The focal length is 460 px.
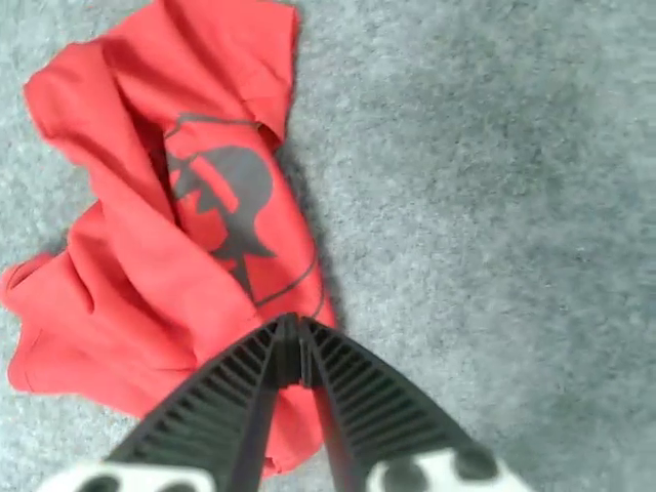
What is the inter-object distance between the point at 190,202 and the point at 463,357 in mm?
166

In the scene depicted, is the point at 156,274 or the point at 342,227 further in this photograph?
the point at 342,227

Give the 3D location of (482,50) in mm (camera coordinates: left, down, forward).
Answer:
(-79, -100, 236)

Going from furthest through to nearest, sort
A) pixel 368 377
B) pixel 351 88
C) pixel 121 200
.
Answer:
pixel 351 88 > pixel 121 200 > pixel 368 377

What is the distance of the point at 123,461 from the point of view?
0.255 ft

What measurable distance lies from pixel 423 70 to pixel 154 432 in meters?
0.21

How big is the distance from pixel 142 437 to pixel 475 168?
20.8 cm

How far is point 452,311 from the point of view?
0.25 m

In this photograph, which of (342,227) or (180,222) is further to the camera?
(342,227)

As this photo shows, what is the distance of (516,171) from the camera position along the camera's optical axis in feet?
0.79

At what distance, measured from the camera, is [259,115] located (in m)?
0.22

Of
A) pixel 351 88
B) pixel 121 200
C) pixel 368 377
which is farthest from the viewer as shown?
pixel 351 88

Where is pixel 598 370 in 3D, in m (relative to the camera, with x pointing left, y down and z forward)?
(-0.147, 0.067, 0.252)

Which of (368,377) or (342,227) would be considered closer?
(368,377)

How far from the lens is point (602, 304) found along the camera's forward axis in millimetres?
247

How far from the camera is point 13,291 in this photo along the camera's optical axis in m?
0.22

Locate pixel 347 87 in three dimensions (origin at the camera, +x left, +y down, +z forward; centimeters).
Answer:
(-1.1, -8.3, 24.2)

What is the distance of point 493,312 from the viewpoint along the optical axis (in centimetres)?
25.1

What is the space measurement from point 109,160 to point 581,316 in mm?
250

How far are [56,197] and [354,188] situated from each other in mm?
166

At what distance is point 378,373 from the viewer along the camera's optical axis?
10.3cm

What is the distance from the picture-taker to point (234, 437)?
0.278 feet

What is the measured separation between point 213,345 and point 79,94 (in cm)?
12.7
